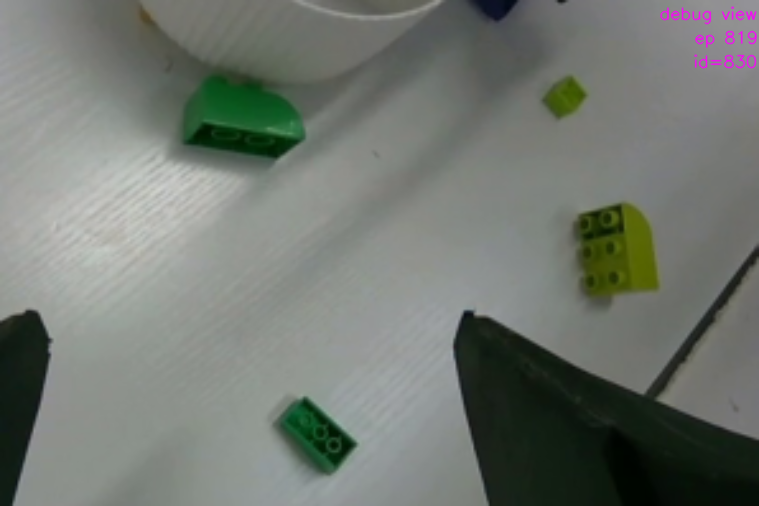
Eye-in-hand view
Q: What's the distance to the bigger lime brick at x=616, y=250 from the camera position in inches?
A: about 14.8 inches
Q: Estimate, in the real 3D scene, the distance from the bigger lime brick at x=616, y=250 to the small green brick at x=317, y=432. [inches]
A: about 7.5 inches
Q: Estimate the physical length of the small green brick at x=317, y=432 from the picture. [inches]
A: about 1.4 inches
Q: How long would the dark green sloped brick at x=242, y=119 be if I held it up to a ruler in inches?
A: about 2.1 inches
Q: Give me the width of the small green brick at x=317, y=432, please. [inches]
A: about 0.8 inches
